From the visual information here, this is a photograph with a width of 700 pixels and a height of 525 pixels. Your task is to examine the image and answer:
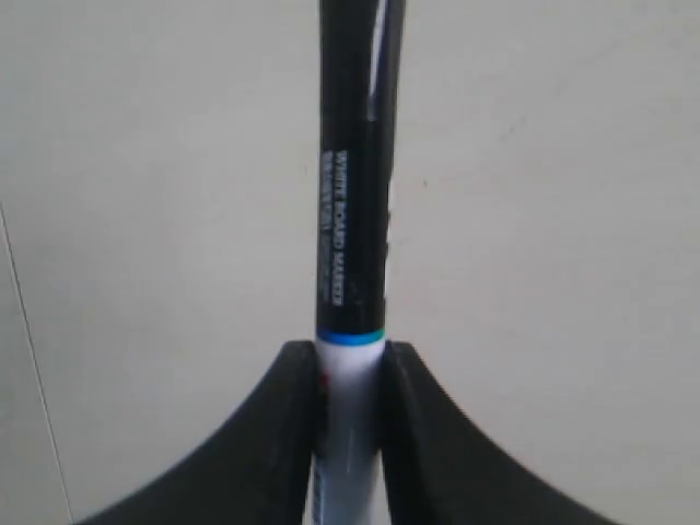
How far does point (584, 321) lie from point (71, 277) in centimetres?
32.6

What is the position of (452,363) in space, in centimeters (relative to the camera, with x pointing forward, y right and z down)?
(26.3, 5.1, 6.1)

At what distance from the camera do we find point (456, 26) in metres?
0.244

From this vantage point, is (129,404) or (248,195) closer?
(248,195)

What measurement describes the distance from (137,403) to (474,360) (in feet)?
0.764

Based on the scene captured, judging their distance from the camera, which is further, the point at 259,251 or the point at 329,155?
the point at 259,251

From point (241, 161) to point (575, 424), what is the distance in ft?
0.702

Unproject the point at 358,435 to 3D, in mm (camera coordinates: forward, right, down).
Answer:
(102, 2, 37)

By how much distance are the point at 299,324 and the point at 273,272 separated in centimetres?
3.2

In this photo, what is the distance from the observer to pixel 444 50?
247mm

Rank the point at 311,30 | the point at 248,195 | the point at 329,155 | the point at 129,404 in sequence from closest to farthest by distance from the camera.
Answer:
the point at 329,155, the point at 311,30, the point at 248,195, the point at 129,404

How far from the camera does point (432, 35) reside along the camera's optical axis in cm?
24.9

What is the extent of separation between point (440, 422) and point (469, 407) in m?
0.191

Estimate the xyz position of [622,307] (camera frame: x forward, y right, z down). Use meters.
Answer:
(0.227, 0.115, 0.029)

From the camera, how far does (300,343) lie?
113 millimetres

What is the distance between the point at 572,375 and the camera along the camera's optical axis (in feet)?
0.785

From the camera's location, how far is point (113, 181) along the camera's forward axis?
0.347 m

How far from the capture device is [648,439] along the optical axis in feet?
0.751

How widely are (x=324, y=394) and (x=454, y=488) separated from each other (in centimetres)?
4.0

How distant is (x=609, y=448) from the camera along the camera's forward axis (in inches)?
9.29

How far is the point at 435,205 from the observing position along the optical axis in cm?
25.7

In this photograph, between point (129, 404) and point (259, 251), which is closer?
point (259, 251)

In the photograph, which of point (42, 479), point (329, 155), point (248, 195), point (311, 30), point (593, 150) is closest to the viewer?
point (329, 155)
